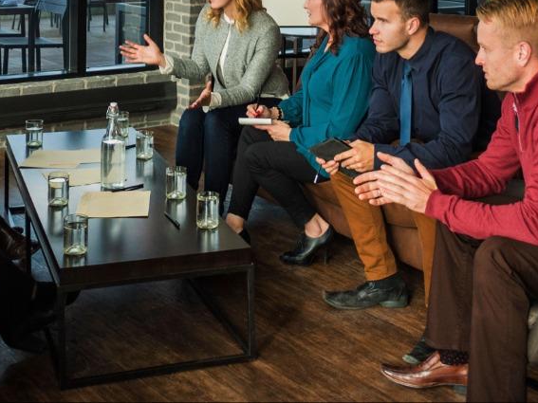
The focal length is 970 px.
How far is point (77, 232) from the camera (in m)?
3.05
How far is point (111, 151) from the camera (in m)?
3.68
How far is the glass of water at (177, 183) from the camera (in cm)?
360.4
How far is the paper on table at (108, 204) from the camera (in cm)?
349.6
